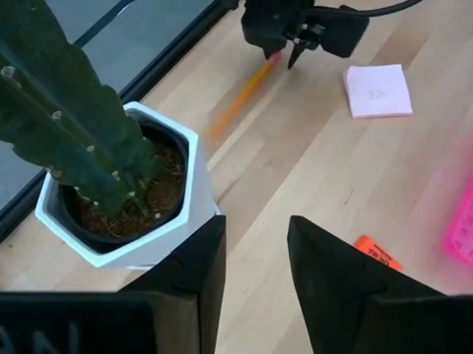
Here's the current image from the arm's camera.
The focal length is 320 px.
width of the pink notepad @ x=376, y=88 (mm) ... 78
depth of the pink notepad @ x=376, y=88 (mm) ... 427
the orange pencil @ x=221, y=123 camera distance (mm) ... 436
